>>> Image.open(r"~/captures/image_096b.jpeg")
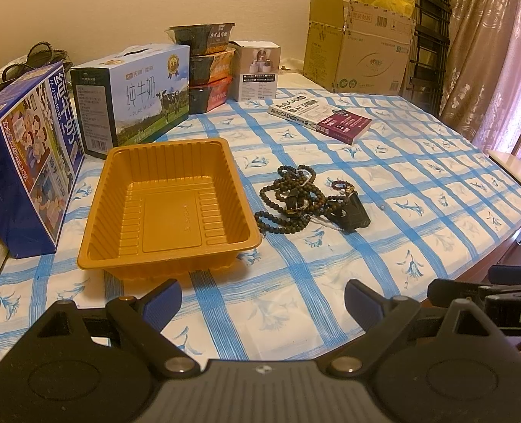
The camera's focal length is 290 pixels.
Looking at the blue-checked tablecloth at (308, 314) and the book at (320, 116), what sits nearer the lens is the blue-checked tablecloth.
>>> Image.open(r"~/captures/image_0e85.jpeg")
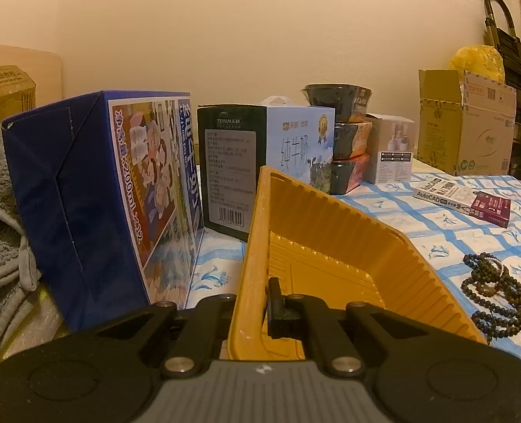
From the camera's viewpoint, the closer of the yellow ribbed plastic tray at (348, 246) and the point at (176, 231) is the point at (176, 231).
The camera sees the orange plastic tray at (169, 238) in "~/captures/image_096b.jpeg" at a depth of 15.6 in.
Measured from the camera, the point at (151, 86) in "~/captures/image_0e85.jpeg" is 43.3 in away.
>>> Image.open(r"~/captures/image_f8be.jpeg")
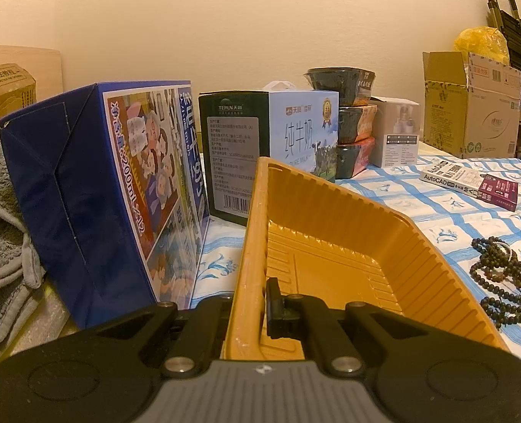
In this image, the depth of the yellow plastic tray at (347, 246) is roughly 13.4 in.
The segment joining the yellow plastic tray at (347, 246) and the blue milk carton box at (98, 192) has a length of 11.2 in.
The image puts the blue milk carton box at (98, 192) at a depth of 5.9 in.
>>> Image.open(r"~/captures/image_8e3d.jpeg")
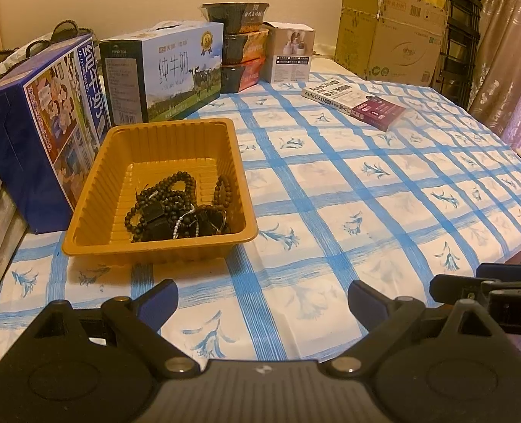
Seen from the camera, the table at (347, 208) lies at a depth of 16.5 in.
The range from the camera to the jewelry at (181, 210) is 13.7 in.
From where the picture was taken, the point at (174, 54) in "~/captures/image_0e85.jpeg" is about 41.6 in away.
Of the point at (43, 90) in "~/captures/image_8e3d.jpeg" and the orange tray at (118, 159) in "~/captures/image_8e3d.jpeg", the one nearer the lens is the point at (43, 90) in "~/captures/image_8e3d.jpeg".
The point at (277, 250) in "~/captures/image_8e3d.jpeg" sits 13.8 in from the camera.
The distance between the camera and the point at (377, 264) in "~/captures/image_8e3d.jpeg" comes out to 13.5 in.
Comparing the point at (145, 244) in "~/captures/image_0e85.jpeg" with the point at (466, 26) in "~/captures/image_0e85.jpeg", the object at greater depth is the point at (466, 26) in "~/captures/image_0e85.jpeg".
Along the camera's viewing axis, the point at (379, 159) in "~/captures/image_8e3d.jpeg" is 21.2 in out.
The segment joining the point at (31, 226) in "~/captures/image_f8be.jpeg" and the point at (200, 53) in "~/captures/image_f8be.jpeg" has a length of 45.1 in.
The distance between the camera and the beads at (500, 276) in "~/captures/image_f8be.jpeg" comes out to 10.5 in.
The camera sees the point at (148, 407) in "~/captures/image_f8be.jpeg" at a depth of 1.6 in.
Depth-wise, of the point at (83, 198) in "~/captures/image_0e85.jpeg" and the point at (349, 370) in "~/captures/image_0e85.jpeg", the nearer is the point at (349, 370) in "~/captures/image_0e85.jpeg".
